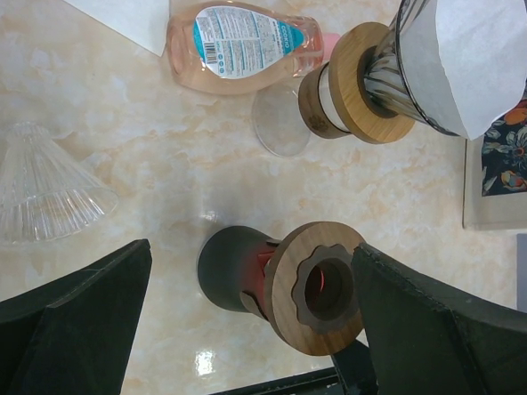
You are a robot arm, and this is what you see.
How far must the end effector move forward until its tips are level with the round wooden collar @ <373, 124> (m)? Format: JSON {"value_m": 0.153}
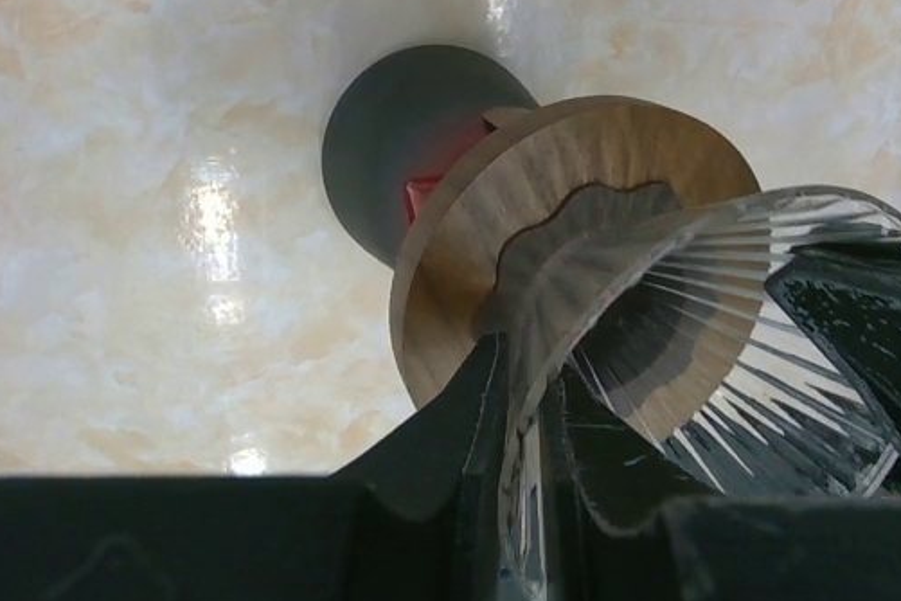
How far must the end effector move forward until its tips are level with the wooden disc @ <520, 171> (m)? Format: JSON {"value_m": 0.029}
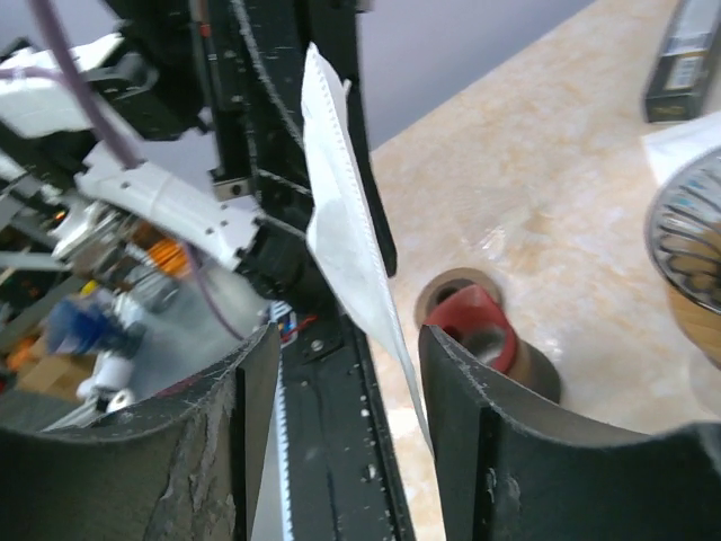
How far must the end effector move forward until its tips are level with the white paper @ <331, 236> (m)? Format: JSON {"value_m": 0.043}
